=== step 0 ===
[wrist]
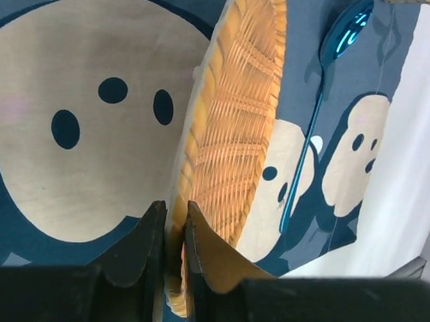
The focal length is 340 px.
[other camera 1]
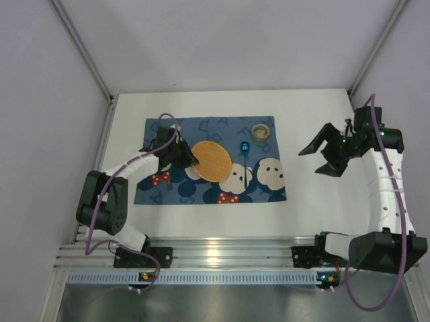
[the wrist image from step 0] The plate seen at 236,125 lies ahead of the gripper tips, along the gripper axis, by 7.5cm.
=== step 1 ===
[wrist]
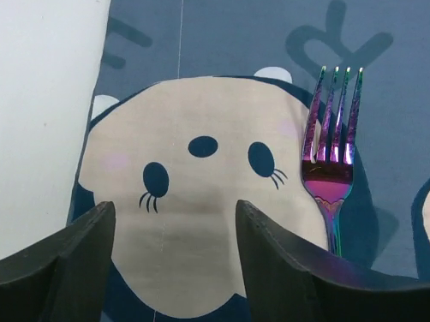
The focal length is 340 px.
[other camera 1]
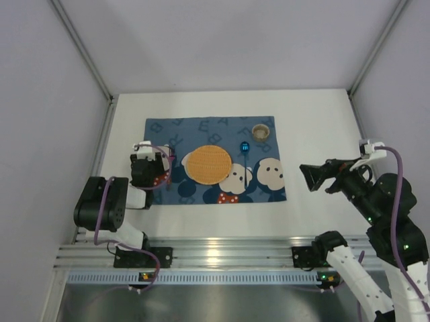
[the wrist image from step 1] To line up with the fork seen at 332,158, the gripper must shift right.
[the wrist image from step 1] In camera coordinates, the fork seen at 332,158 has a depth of 17.1cm.
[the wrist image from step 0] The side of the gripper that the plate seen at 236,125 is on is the right.
